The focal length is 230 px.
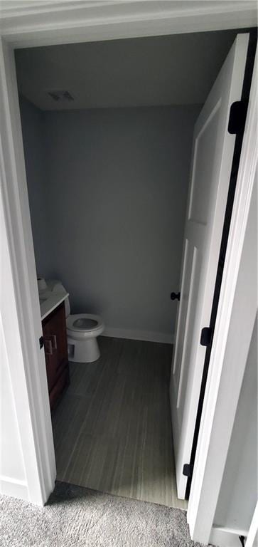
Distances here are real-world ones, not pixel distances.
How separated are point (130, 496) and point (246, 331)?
1.13 metres

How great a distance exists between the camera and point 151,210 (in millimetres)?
2223

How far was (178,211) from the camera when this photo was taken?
7.14 feet

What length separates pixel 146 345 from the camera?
2.50m

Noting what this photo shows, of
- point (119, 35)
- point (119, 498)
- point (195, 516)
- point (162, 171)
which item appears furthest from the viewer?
point (162, 171)

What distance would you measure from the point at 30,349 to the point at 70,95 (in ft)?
5.93

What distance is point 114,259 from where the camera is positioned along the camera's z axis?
7.94 feet

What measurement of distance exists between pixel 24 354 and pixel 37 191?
1.67 m

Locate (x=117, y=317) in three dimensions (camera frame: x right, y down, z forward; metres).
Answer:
(-0.13, 0.48, 2.59)

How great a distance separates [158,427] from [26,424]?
95 centimetres

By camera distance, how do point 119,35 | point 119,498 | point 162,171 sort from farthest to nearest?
point 162,171, point 119,498, point 119,35

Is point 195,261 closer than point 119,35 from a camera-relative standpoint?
No

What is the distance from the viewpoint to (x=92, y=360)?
2221 mm

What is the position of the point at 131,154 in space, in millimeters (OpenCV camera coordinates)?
(19, -1072, 2125)

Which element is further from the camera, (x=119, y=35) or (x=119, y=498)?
(x=119, y=498)

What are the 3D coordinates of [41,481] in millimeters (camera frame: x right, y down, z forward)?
(-422, 1004, 1134)

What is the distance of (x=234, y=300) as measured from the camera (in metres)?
0.74

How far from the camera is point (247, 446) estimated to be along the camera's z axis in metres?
0.91

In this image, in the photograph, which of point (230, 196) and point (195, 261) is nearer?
point (230, 196)

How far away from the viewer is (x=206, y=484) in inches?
37.5

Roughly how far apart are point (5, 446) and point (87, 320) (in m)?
1.28

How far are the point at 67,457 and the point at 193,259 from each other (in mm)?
1369

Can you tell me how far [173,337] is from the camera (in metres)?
2.53
